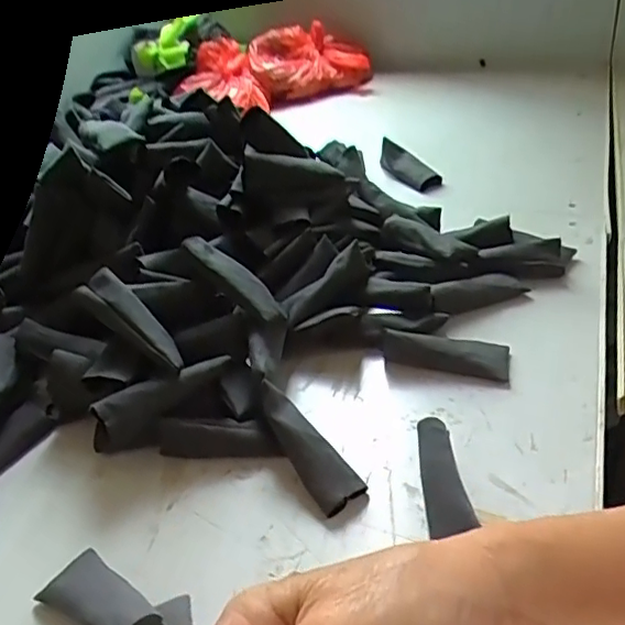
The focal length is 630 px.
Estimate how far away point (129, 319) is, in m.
0.489
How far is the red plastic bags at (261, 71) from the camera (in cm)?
109.9
